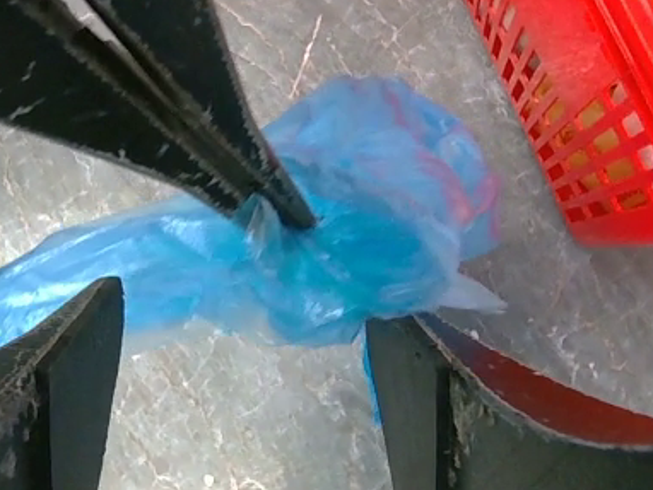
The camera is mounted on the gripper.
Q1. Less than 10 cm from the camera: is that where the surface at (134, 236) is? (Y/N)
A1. N.

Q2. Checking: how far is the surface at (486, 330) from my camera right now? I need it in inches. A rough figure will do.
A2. Roughly 18 in.

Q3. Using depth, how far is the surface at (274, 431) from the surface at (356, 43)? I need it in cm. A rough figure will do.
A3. Just about 28 cm.

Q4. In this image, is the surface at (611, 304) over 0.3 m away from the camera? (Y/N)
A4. Y.

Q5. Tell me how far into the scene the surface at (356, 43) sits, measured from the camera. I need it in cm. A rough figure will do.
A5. It's 49 cm away.

